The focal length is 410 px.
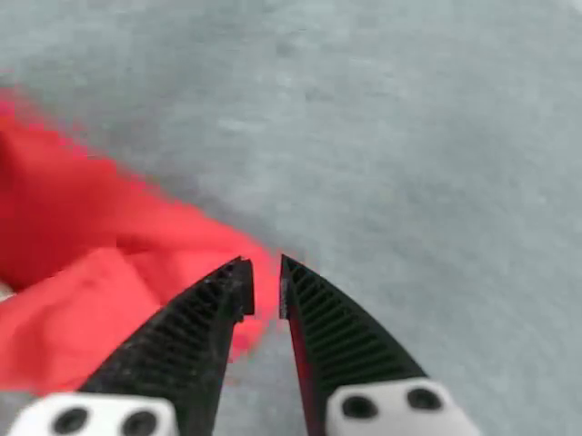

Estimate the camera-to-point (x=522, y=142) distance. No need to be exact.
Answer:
Around 27 cm.
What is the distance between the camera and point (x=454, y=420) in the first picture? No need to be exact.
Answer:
Around 7 cm.
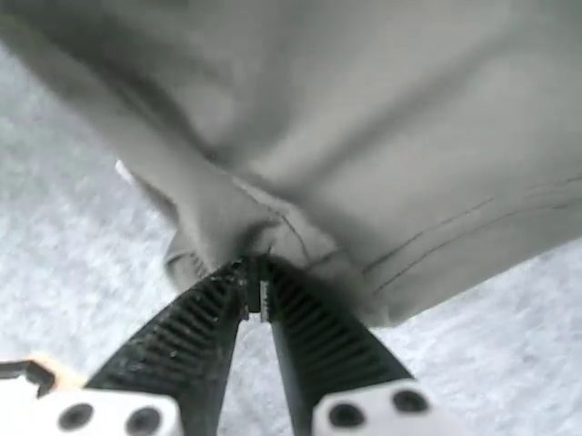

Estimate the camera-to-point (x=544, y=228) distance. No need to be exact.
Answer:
Around 14 cm.
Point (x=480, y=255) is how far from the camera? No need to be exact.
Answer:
Around 14 cm.
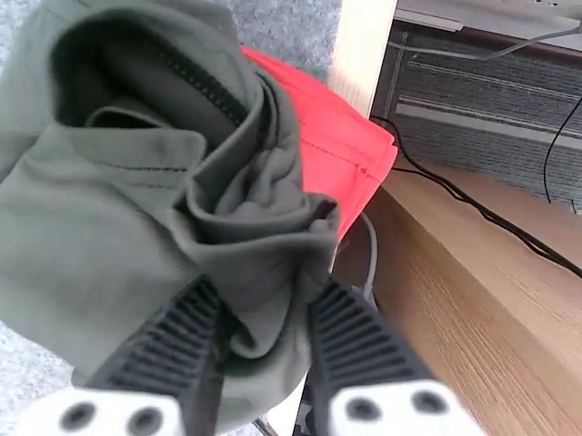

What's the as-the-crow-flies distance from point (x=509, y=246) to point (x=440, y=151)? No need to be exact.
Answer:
Around 60 cm.
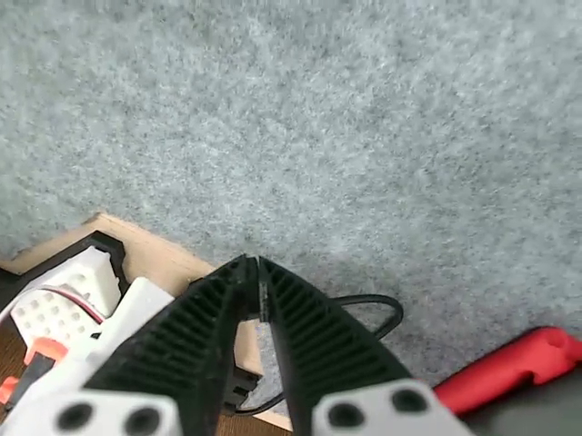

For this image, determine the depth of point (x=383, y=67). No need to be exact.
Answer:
Around 15 cm.
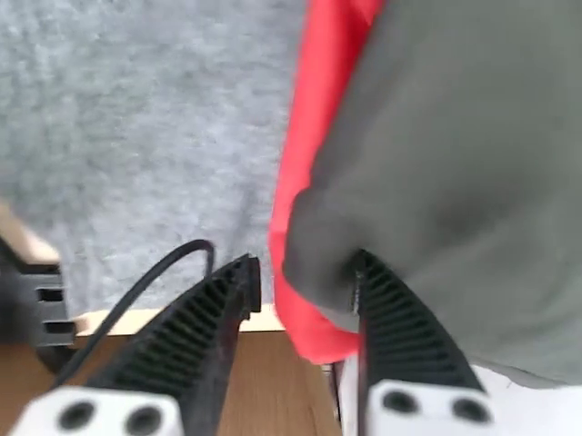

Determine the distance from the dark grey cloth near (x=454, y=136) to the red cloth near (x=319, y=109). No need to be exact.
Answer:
Around 4 cm.
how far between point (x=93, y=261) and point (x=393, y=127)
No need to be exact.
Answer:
Around 12 cm.
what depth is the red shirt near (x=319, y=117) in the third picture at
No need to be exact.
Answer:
Around 18 cm.
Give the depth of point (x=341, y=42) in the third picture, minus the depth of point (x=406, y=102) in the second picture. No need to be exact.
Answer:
6 cm.
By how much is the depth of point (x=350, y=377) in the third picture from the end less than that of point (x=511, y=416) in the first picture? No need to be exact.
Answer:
21 cm.
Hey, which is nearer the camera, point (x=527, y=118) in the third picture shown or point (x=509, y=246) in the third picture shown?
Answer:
Point (x=509, y=246) in the third picture shown.
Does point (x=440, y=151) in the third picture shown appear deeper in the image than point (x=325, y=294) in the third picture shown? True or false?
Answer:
True.
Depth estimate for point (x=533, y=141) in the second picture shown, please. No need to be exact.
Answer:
Around 13 cm.
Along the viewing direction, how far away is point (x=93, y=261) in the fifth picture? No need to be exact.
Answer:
Around 16 cm.
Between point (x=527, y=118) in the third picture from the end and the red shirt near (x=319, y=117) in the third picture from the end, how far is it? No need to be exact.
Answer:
Around 94 cm.
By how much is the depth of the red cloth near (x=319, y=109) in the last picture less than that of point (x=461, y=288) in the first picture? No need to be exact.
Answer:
15 cm.
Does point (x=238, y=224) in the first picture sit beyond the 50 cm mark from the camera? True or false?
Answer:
False.
